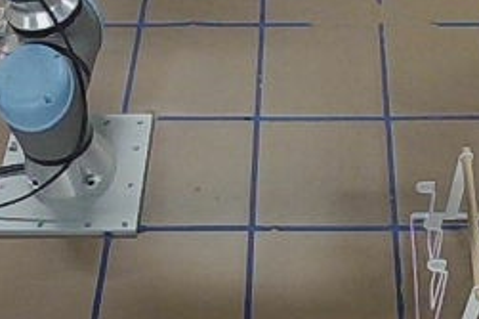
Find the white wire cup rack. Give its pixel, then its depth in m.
(457, 276), 1.126 m
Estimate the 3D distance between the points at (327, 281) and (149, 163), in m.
0.391
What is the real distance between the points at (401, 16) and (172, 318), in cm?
78.2
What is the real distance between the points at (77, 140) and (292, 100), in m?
0.408
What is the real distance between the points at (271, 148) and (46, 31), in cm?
40.8
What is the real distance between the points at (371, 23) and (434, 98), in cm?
22.8
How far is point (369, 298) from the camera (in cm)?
111.3
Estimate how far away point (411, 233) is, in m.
1.166
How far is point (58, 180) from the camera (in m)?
1.149
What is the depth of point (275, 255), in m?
1.153
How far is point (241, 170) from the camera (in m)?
1.240
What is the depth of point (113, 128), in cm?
127.0
